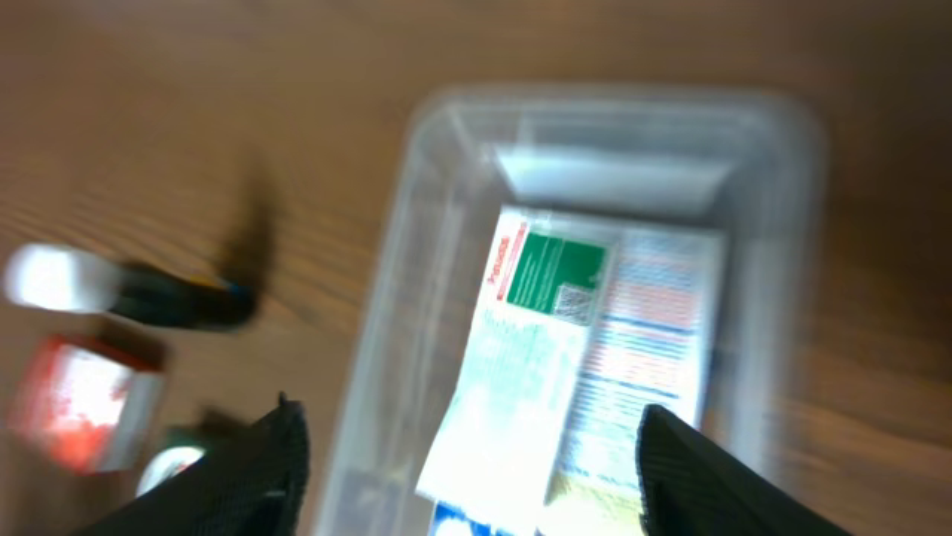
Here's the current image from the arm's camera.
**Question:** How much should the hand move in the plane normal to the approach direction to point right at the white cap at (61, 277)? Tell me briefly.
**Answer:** It's 19 cm to the left and 3 cm down.

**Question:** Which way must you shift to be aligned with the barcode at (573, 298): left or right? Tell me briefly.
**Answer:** Looks like right.

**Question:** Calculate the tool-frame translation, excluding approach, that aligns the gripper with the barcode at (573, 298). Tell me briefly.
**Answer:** You'd move 4 cm to the right and 2 cm down.

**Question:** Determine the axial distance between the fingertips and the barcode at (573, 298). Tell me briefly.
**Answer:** 10 cm ahead.

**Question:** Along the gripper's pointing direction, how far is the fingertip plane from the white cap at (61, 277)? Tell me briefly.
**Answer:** 13 cm forward.

